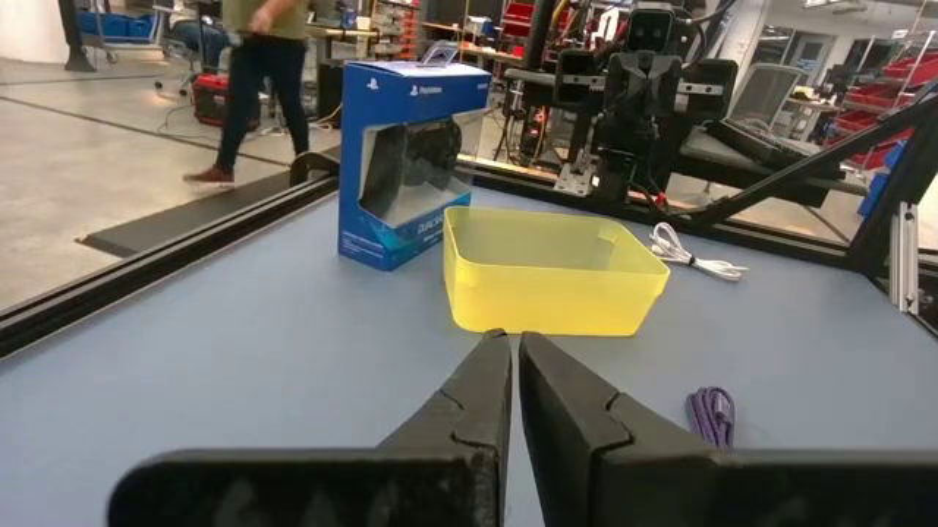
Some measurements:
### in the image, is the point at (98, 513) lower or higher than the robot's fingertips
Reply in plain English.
In the image, the point at (98, 513) appears lower than the robot's fingertips.

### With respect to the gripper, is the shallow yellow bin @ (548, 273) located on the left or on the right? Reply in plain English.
My answer: right.

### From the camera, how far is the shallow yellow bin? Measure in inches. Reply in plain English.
16.3 inches or so.

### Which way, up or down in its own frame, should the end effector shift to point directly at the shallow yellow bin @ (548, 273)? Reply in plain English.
It's down in the gripper's frame.

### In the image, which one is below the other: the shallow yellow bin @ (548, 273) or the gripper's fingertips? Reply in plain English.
The gripper's fingertips appear below the shallow yellow bin @ (548, 273) in the image.

